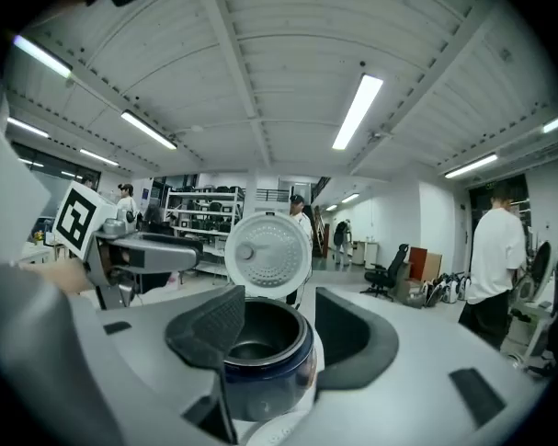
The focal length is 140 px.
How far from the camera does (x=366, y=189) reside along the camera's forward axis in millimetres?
4059

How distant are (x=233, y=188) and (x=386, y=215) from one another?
3.846 m

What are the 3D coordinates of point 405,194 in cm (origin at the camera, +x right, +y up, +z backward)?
(281.9, 62.6, -241.7)

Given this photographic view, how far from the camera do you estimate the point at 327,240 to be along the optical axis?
15.554 feet

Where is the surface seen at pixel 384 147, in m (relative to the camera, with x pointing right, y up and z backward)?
(1.993, 1.416, -2.046)

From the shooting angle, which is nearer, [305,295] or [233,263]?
[233,263]

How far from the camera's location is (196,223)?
2.974 metres

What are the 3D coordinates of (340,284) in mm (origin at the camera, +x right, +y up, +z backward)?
(1456, -1462, -2978)

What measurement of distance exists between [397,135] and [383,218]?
7.152ft

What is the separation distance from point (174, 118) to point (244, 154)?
5.424 ft

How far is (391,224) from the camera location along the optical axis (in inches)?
112.94

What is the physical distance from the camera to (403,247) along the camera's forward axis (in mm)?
2009

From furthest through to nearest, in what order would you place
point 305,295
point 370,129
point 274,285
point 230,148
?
point 230,148 → point 305,295 → point 370,129 → point 274,285

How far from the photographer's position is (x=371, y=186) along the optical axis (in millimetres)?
3760

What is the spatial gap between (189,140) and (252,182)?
67.16 inches

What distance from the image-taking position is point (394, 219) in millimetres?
2749

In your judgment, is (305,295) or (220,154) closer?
(305,295)

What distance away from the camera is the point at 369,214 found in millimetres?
3858

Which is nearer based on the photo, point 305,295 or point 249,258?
point 249,258

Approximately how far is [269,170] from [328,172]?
1428mm

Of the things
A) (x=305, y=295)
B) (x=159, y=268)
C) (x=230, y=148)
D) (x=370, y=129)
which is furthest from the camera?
(x=230, y=148)

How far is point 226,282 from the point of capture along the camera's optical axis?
261.6 cm

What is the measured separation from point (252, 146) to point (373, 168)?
290.0 cm
